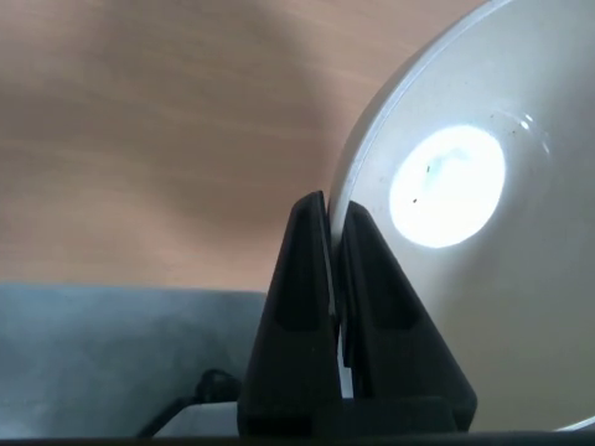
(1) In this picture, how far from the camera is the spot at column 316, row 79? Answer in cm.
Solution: 26.0
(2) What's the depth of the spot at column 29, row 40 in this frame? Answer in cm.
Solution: 19.1
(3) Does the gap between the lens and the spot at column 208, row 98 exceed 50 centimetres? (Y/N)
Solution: N
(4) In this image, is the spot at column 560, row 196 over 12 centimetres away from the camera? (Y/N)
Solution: Y
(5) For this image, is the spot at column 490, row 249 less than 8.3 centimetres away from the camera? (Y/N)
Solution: N
